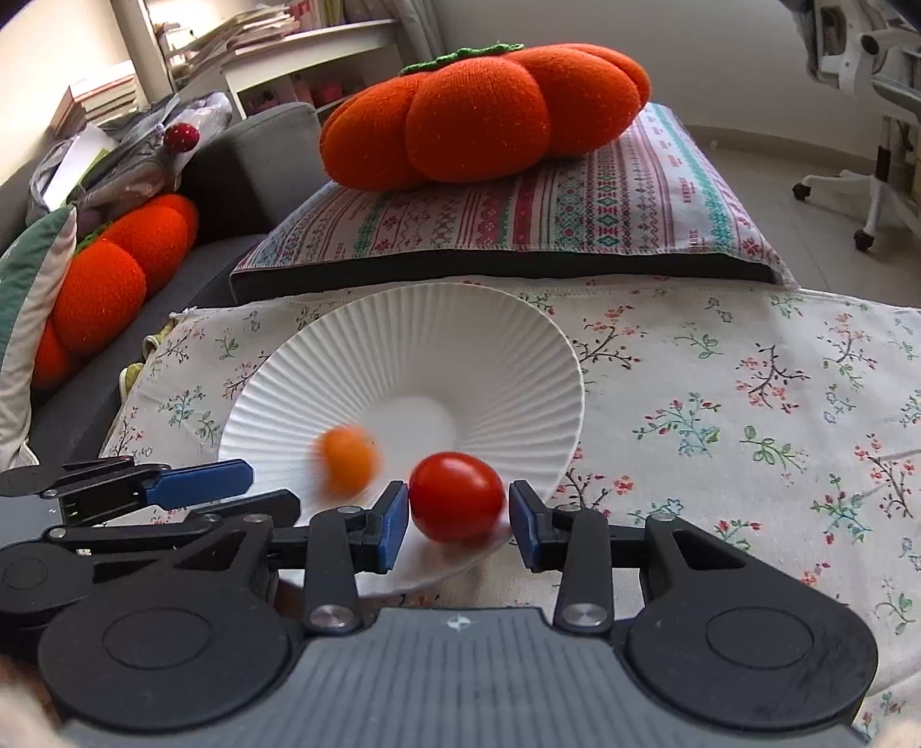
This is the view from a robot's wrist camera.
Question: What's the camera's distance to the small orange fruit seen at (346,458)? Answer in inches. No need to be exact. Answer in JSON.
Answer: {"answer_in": 8}

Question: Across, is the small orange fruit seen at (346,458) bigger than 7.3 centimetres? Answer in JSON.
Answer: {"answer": false}

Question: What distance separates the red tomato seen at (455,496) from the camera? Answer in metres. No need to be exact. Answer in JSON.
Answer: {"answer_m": 0.14}

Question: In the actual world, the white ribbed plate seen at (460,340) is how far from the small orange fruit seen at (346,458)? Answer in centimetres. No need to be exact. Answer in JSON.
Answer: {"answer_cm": 11}

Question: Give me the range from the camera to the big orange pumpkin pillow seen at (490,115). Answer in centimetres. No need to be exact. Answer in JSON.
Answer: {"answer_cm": 28}

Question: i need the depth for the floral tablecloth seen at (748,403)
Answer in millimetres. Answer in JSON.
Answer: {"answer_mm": 219}

